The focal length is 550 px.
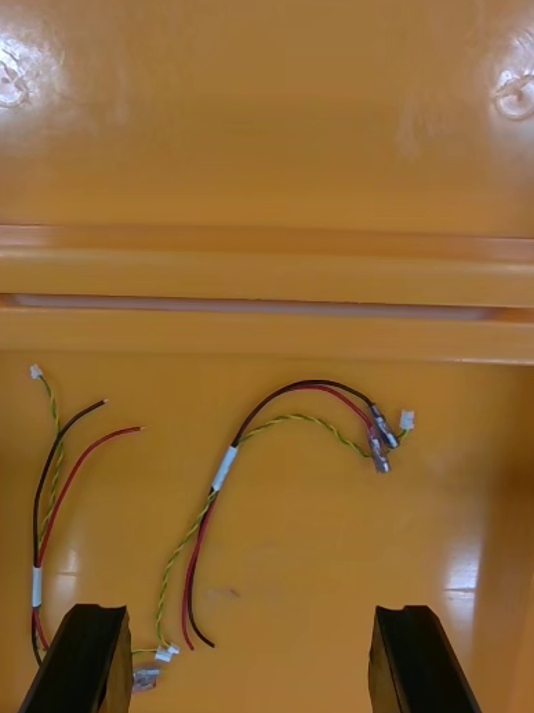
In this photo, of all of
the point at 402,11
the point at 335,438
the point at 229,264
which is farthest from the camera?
the point at 335,438

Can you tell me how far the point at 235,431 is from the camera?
0.258 m

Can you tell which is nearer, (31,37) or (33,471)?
(31,37)

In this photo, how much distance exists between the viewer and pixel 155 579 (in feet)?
0.918

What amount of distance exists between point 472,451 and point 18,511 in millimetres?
226

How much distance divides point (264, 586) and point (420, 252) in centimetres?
18.6

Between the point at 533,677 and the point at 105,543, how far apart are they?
0.234 metres

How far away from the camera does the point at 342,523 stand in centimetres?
27.2

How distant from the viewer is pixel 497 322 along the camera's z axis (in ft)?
0.592

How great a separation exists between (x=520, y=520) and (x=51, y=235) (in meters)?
0.254

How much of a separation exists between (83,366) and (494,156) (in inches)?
7.88

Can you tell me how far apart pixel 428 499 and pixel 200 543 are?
115mm

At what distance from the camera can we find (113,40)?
0.213 meters

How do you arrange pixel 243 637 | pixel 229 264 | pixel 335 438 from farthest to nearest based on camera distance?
pixel 243 637
pixel 335 438
pixel 229 264

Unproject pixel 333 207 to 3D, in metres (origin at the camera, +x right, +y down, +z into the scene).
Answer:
(0.028, -0.063, 0.232)

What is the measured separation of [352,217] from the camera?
0.763 ft

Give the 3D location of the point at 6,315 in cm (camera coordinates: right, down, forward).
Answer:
(-8.7, -1.4, 18.0)

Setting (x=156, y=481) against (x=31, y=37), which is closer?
(x=31, y=37)

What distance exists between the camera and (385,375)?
251 millimetres

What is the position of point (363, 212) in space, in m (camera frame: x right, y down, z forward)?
(0.041, -0.061, 0.232)

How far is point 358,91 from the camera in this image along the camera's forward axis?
21.9cm

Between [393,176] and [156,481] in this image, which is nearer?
[393,176]

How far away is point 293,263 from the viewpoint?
17.4 centimetres
